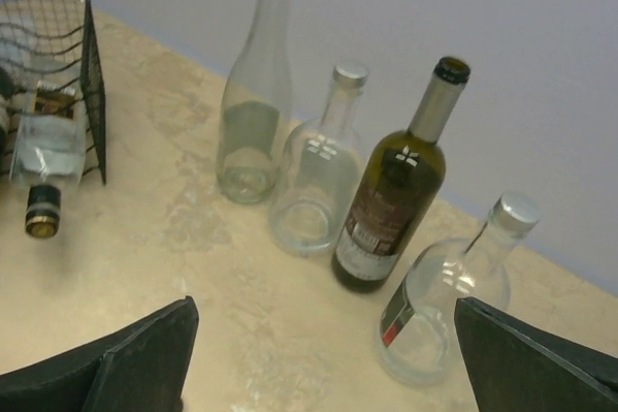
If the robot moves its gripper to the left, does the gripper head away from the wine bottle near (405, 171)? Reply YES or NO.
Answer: YES
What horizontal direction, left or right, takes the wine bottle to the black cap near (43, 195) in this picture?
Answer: left
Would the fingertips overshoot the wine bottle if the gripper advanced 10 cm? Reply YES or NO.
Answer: NO
